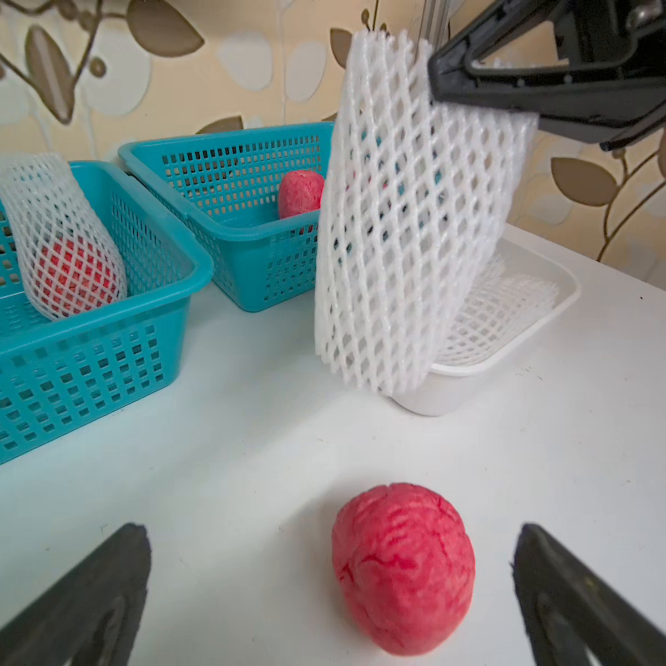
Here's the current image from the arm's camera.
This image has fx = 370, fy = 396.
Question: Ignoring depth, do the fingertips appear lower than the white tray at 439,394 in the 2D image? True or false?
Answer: True.

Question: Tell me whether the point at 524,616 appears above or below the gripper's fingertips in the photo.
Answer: Below.

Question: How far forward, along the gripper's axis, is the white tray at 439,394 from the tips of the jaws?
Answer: 7 inches.

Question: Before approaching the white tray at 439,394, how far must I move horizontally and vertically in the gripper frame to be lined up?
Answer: Right by 3 inches, down by 3 inches.

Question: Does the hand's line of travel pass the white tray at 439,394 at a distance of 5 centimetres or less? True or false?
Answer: False.

